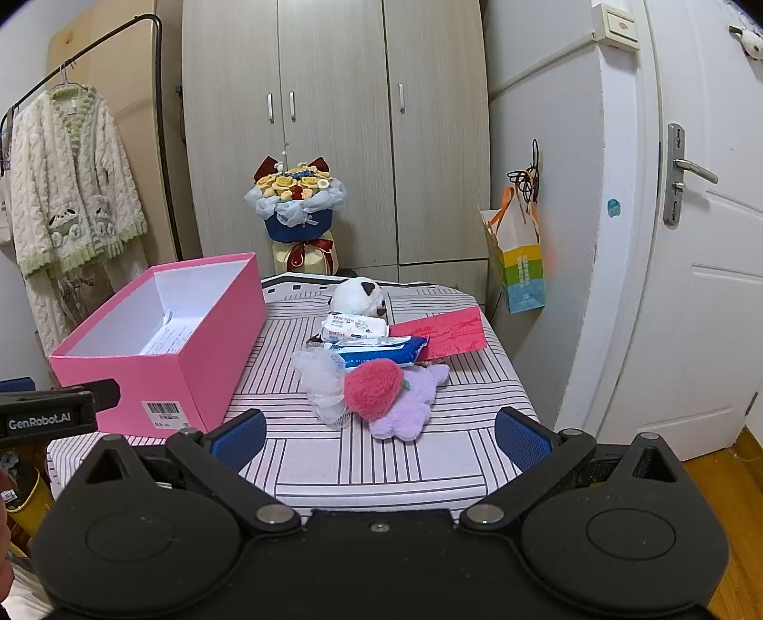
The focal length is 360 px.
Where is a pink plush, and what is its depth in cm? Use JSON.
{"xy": [375, 384], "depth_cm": 31.7}
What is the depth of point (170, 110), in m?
1.039
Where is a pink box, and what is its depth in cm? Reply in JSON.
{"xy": [176, 336], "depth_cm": 52.0}
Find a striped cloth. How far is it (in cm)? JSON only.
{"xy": [308, 463], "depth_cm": 30.9}
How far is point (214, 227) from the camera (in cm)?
112.2
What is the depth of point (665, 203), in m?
0.525
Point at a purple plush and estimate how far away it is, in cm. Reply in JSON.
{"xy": [409, 414], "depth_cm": 32.8}
